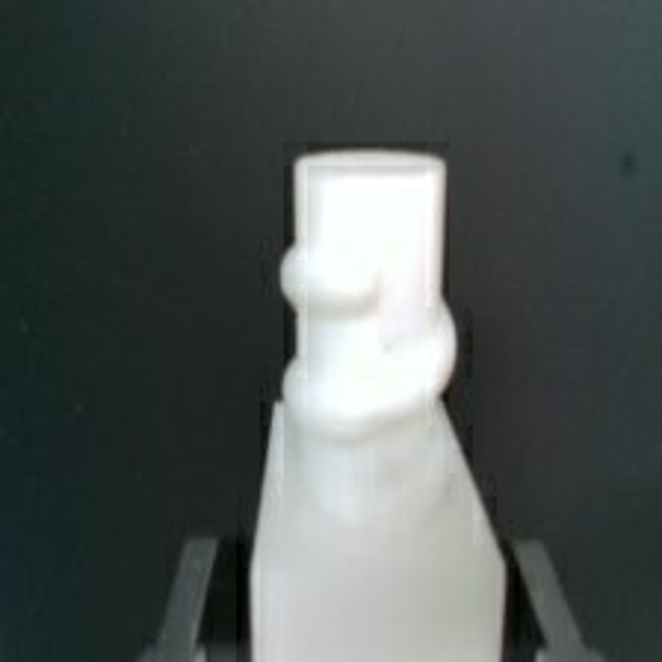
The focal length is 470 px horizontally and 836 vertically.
In three-dimensional space, how far apart are the point at (x=119, y=589) and the point at (x=223, y=509)?
Around 3.9 cm
Between the point at (x=252, y=492) and the point at (x=193, y=465), how far is it?
Around 1.8 cm
Along the viewing direction, how far away is the point at (x=252, y=492)?
Around 12.9 cm
How far back from the lens is the point at (x=613, y=166)?
Around 10.2 cm
what depth is the point at (x=193, y=465) at
Around 13.3 cm
Could you check if the point at (x=72, y=444) is closer to the camera than 6 cm?
No
